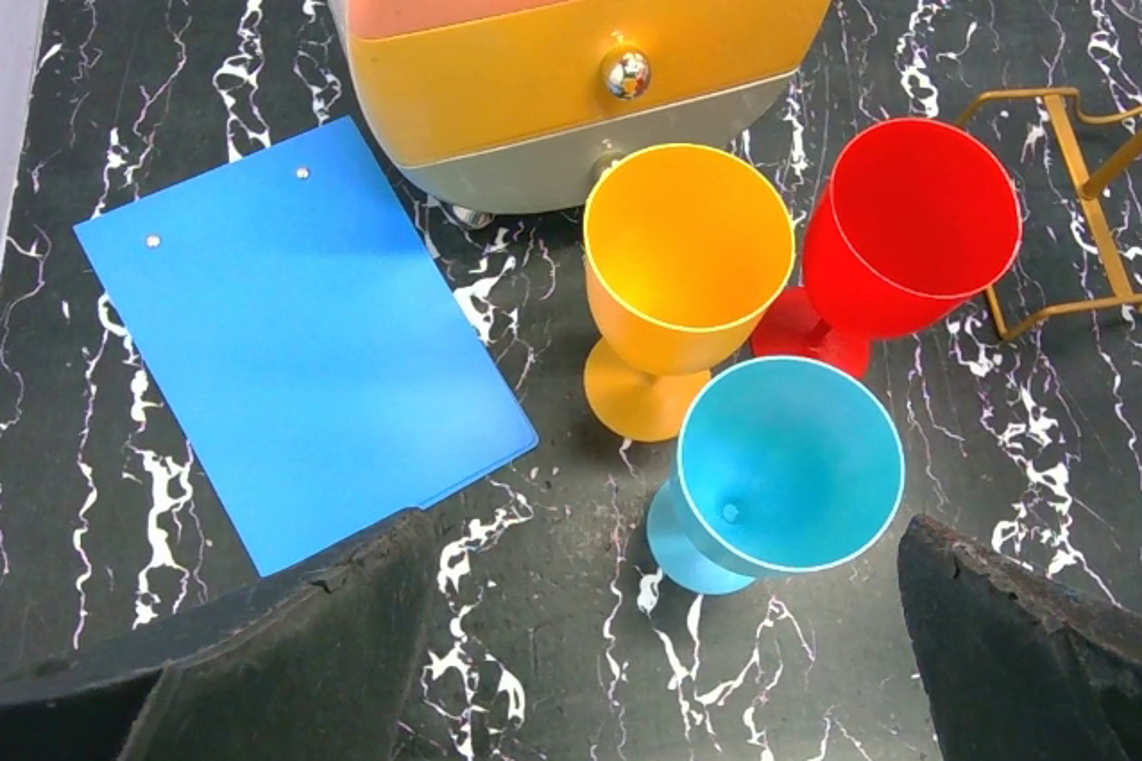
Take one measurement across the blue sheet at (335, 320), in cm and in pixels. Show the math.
Actual span: about 15.9 cm
Edges: (173, 410), (435, 266)
Span in the image = sqrt((435 - 173)^2 + (410 - 266)^2) = 299 px
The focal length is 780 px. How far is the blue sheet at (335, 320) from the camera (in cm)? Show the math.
Depth = focal length * actual span / span in the image = 780 * 15.9 / 299 = 41.5 cm
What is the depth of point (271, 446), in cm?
41.5
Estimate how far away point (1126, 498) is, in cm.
48.0
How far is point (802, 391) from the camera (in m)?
0.311
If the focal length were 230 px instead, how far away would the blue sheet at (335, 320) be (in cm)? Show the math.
Depth = focal length * actual span / span in the image = 230 * 15.9 / 299 = 12.2 cm
